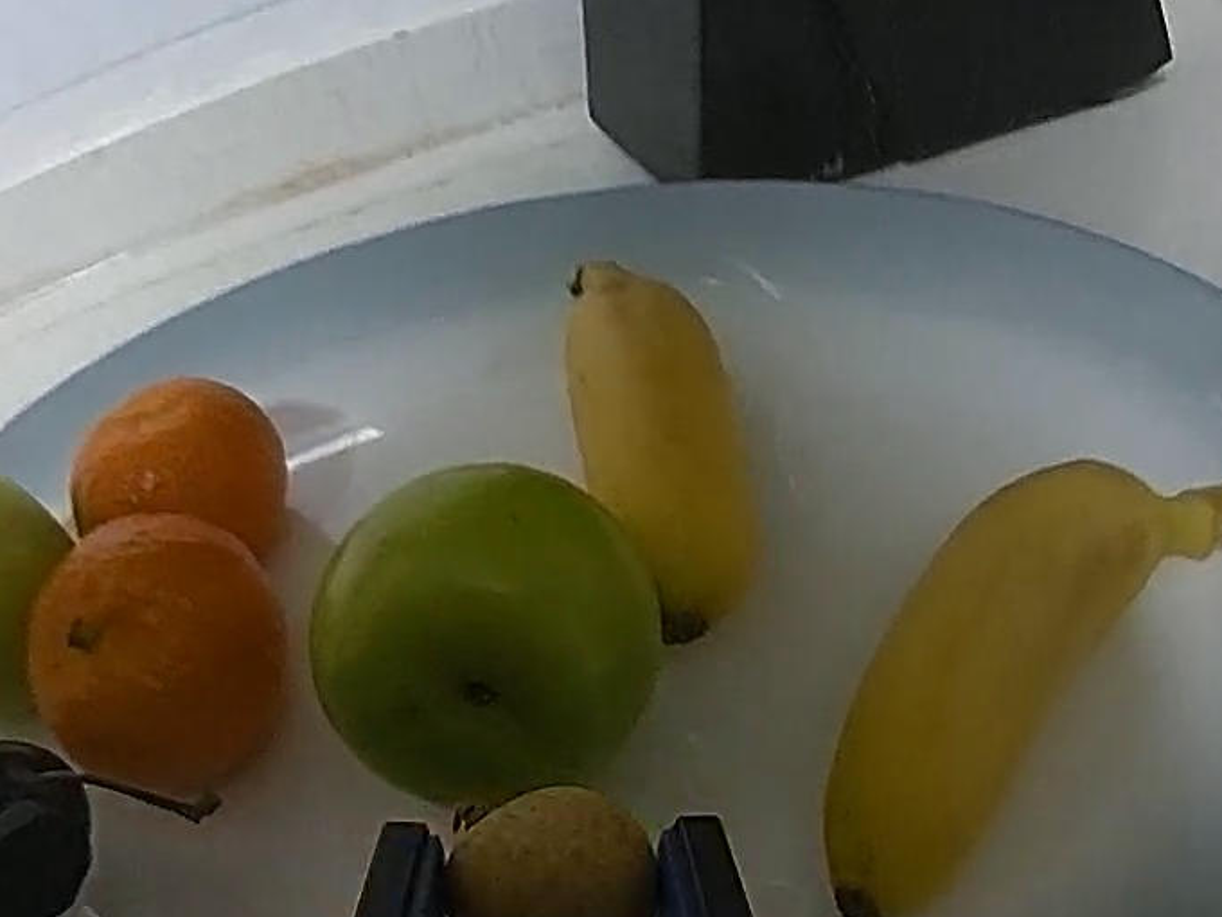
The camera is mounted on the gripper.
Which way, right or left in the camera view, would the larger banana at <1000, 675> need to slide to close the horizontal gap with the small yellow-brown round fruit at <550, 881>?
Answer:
left
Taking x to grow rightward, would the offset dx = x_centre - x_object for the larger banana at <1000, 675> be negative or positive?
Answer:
negative
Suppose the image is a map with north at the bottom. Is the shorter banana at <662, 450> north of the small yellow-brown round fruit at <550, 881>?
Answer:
no
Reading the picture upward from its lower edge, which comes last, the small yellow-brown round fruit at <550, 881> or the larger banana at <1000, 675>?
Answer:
the larger banana
